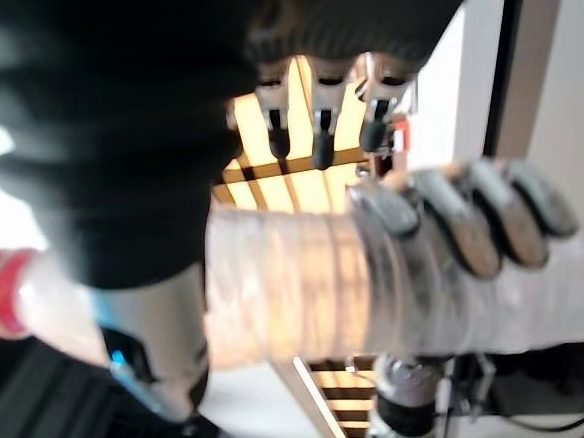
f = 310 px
Input: how far away is the spot at (178, 375) from the camera in this shot
A. 1.7 centimeters
B. 3.1 centimeters
C. 9.6 centimeters
D. 5.4 centimeters
Output: C.
Input: How far from the camera would you say the spot at (323, 15) is?
A. 6.6 centimeters
B. 1.5 centimeters
C. 4.1 centimeters
D. 2.5 centimeters
Output: A.
Input: Could you figure out which of the spot at (533, 265) and the spot at (372, 18) is farther away?
A. the spot at (372, 18)
B. the spot at (533, 265)
Output: B.
Input: Quick one: depth of the spot at (252, 87)?
A. 6.4 centimeters
B. 3.0 centimeters
Output: A.
